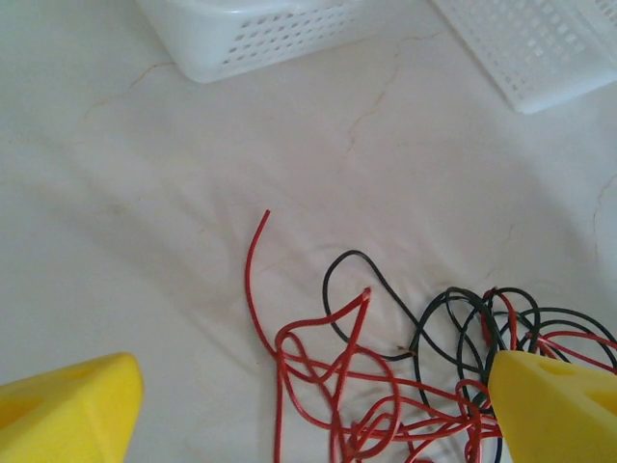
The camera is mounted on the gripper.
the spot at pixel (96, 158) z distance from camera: 23.3cm
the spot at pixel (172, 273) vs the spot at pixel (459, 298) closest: the spot at pixel (172, 273)
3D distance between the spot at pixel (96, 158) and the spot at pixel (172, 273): 8.6cm
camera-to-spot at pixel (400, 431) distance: 23.7cm
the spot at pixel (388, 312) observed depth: 26.5cm
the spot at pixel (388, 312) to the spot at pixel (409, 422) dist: 7.1cm
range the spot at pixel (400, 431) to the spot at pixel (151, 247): 19.2cm
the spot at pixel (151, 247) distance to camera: 22.6cm
